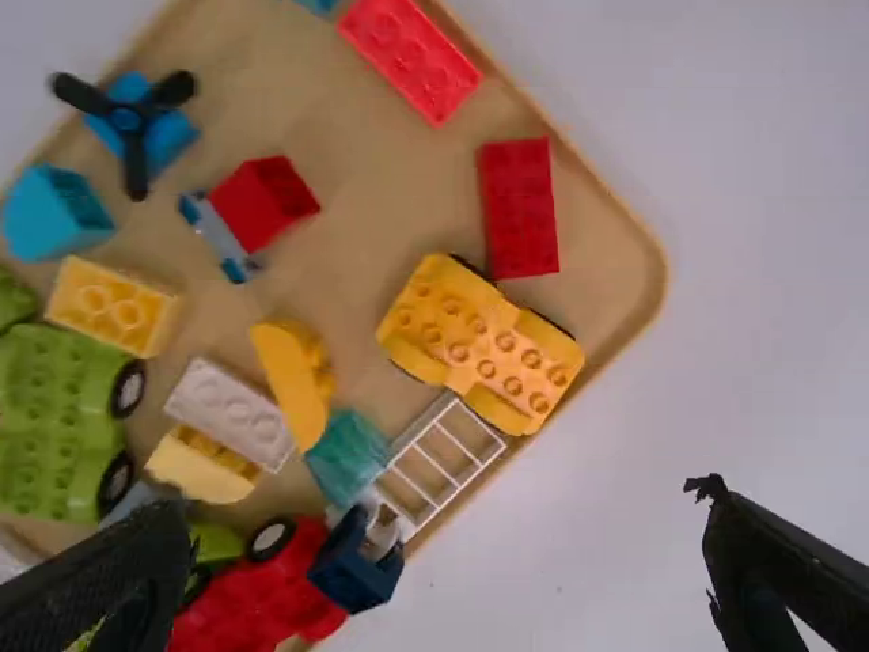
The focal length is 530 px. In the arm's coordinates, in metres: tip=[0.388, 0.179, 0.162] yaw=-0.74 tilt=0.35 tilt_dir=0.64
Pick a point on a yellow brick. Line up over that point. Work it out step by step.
Yellow brick: at (113, 306)
Going straight down, the gripper lands at: (423, 367)
Offset right in the image ~ -0.142 m
Offset up in the image ~ 0.030 m
Image right, in the arm's axes = (cos(yaw), sin(yaw)) = (cos(-0.74), sin(-0.74)) = (0.738, -0.674)
Image up, in the arm's axes = (-sin(yaw), cos(yaw)) = (0.674, 0.738)
Move = offset right * image right + offset up * image up = -0.142 * (0.738, -0.674) + 0.030 * (0.674, 0.738) = (-0.085, 0.118) m
Target = tip + move = (0.388, 0.179) + (-0.085, 0.118) = (0.303, 0.297) m
Length of the move = sqrt((-0.085)**2 + 0.118**2) = 0.145 m
Lined up before the move (within 0.02 m)? 0.145 >= 0.02, so no
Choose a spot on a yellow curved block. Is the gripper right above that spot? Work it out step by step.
Yellow curved block: at (293, 381)
Going straight down, the gripper lands at: (423, 367)
Offset right in the image ~ -0.060 m
Offset up in the image ~ -0.004 m
Image right, in the arm's axes = (cos(yaw), sin(yaw)) = (cos(-0.74), sin(-0.74)) = (0.738, -0.674)
Image up, in the arm's axes = (-sin(yaw), cos(yaw)) = (0.674, 0.738)
Move = offset right * image right + offset up * image up = -0.060 * (0.738, -0.674) + (-0.004) * (0.674, 0.738) = (-0.047, 0.037) m
Target = tip + move = (0.388, 0.179) + (-0.047, 0.037) = (0.341, 0.216) m
Length of the move = sqrt((-0.047)**2 + 0.037**2) = 0.060 m
Lined up (within 0.02 m)? 0.060 >= 0.02, so no
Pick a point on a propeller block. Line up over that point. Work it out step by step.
Propeller block: at (141, 121)
Going straight down, the gripper lands at: (423, 367)
Offset right in the image ~ -0.122 m
Offset up in the image ~ 0.111 m
Image right, in the arm's axes = (cos(yaw), sin(yaw)) = (cos(-0.74), sin(-0.74)) = (0.738, -0.674)
Image up, in the arm's axes = (-sin(yaw), cos(yaw)) = (0.674, 0.738)
Move = offset right * image right + offset up * image up = -0.122 * (0.738, -0.674) + 0.111 * (0.674, 0.738) = (-0.015, 0.164) m
Target = tip + move = (0.388, 0.179) + (-0.015, 0.164) = (0.373, 0.343) m
Length of the move = sqrt((-0.015)**2 + 0.164**2) = 0.165 m
Lined up before the move (within 0.02 m)? 0.165 >= 0.02, so no
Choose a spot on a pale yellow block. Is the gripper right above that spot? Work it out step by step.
Pale yellow block: at (205, 463)
Going straight down, the gripper lands at: (423, 367)
Offset right in the image ~ -0.103 m
Offset up in the image ~ -0.044 m
Image right, in the arm's axes = (cos(yaw), sin(yaw)) = (cos(-0.74), sin(-0.74)) = (0.738, -0.674)
Image up, in the arm's axes = (-sin(yaw), cos(yaw)) = (0.674, 0.738)
Move = offset right * image right + offset up * image up = -0.103 * (0.738, -0.674) + (-0.044) * (0.674, 0.738) = (-0.106, 0.037) m
Target = tip + move = (0.388, 0.179) + (-0.106, 0.037) = (0.282, 0.216) m
Length of the move = sqrt((-0.106)**2 + 0.037**2) = 0.112 m
Lined up (within 0.02 m)? 0.112 >= 0.02, so no
